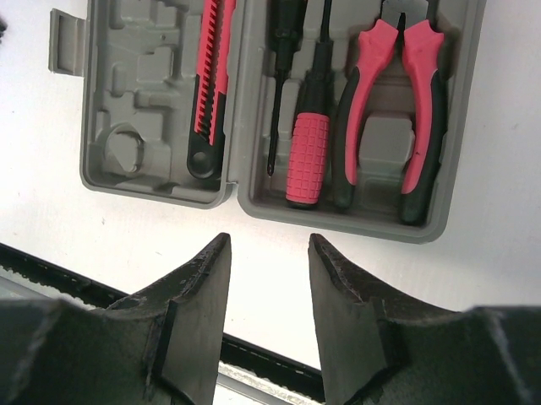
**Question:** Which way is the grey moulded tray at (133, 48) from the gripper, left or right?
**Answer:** left

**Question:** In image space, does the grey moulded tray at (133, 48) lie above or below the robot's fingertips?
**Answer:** above

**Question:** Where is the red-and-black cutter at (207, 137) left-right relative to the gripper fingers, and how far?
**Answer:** 1.6in to the left

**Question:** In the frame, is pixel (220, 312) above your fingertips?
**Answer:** no

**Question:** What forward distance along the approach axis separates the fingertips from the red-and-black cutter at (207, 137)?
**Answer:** 3.6in

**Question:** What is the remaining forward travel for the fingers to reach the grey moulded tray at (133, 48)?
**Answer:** 6.3in

